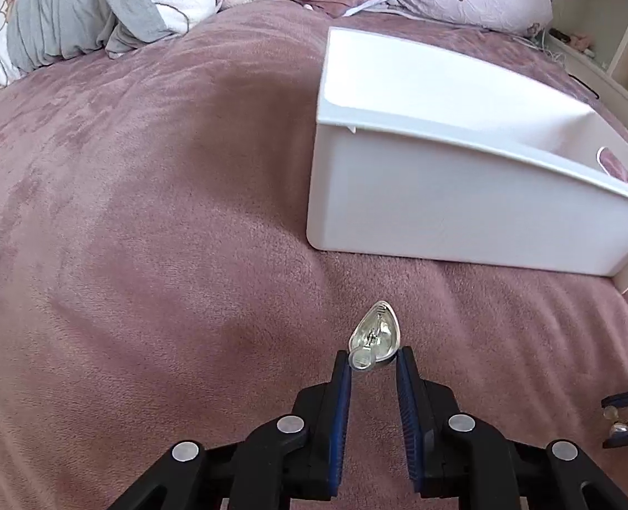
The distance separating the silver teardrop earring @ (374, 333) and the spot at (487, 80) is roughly 26.5 centimetres.
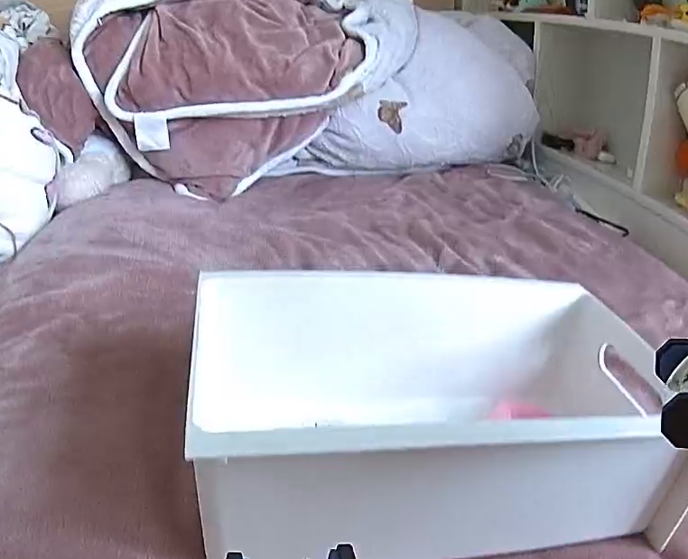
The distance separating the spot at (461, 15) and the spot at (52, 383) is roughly 115.5 centimetres.
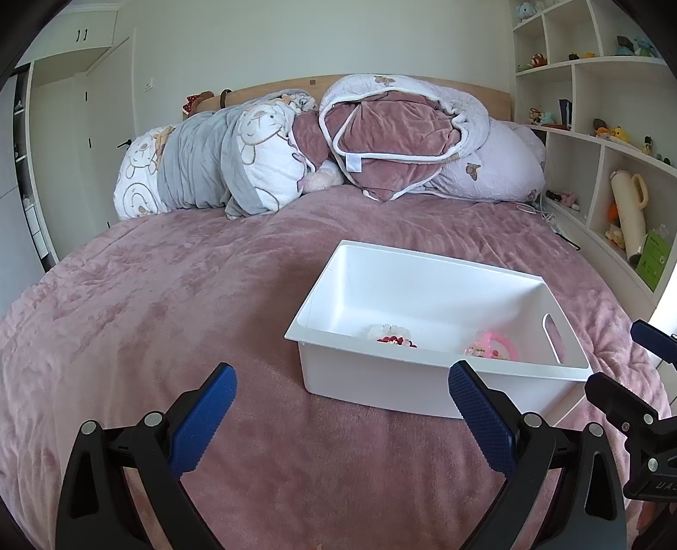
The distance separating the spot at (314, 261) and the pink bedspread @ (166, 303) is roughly 26.2 centimetres.
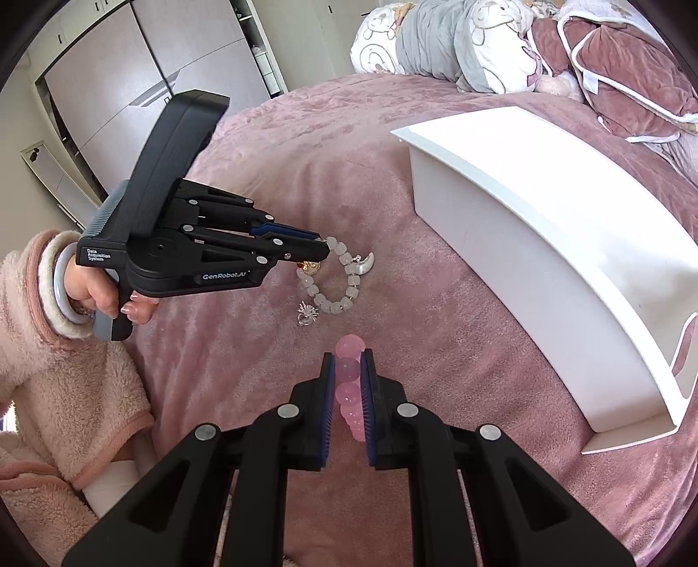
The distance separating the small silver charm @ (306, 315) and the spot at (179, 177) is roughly 16.2 centimetres.
